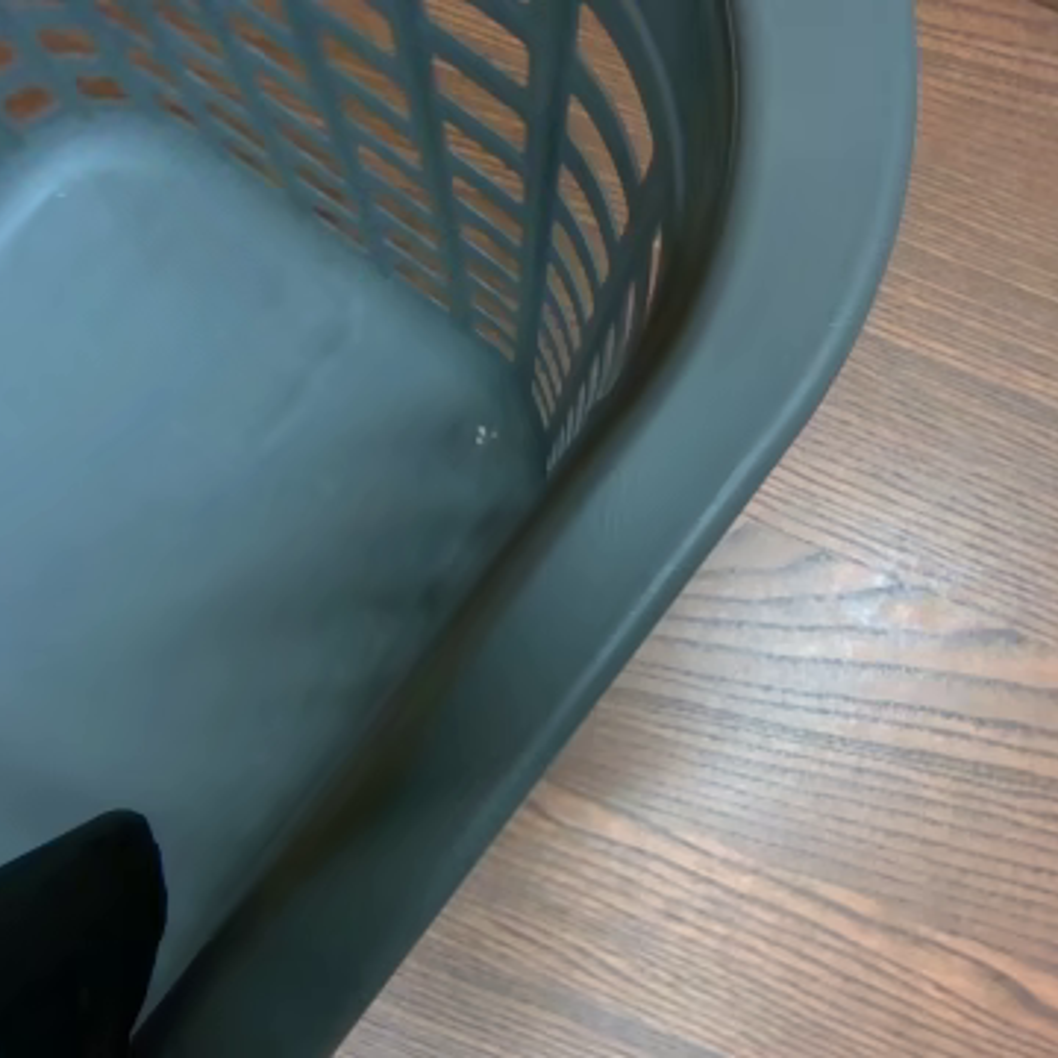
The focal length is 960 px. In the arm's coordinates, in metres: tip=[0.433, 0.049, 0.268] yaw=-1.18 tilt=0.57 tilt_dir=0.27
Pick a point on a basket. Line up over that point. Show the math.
Basket: pixel (668, 559)
Where the gripper would land: (587, 700)
Error right in the image ≈ 0.001 m
Error up in the image ≈ 0.030 m
Image right, in the arm's axes = (cos(yaw), sin(yaw)) = (cos(-1.18), sin(-1.18)) = (0.381, -0.925)
Image up, in the arm's axes = (-sin(yaw), cos(yaw)) = (0.925, 0.381)
Move = error right × image right + error up × image up = 0.001 × (0.381, -0.925) + 0.030 × (0.925, 0.381) = (0.028, 0.011) m
New position = tip + move = (0.433, 0.049) + (0.028, 0.011) = (0.461, 0.060) m
Distance to move = √(0.028² + 0.011²) = 0.030 m
Lined up before the move (within 0.02 m)? 0.030 ≥ 0.02, so no
